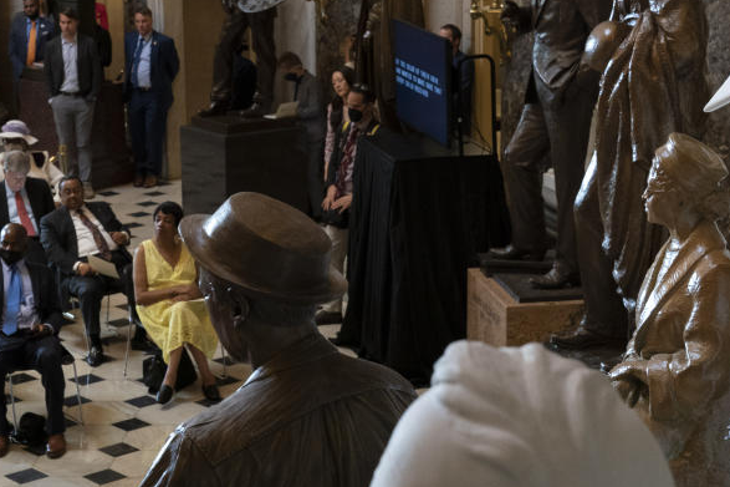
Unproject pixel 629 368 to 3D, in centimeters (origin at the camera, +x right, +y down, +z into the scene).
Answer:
(73, 34, 434)

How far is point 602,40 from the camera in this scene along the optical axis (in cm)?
646

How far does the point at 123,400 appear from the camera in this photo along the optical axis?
9620 millimetres

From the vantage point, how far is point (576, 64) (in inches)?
304

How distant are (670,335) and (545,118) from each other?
12.8 ft

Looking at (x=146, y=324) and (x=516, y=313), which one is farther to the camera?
(x=146, y=324)

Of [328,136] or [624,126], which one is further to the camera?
[328,136]

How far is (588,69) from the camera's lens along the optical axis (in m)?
6.90

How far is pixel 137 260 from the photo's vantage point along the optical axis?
9566 millimetres

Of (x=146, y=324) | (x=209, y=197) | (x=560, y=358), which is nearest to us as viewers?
(x=560, y=358)

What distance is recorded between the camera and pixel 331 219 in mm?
10599

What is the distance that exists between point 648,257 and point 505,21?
9.68 feet

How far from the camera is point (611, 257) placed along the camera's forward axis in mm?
6470

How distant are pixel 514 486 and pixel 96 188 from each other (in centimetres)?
1393

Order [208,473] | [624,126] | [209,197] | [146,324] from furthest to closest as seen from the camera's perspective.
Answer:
[209,197], [146,324], [624,126], [208,473]

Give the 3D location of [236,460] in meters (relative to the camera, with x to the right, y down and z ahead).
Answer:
(-0.24, 0.41, 2.93)

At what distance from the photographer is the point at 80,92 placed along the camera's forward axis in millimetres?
14506

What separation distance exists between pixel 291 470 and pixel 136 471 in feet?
18.7

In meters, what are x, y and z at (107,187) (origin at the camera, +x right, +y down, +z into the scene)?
(-2.49, -0.54, 15.09)

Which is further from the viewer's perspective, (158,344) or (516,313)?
(158,344)

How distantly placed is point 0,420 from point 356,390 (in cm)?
614

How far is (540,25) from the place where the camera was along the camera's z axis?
7873 millimetres

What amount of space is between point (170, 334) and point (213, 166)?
11.4ft
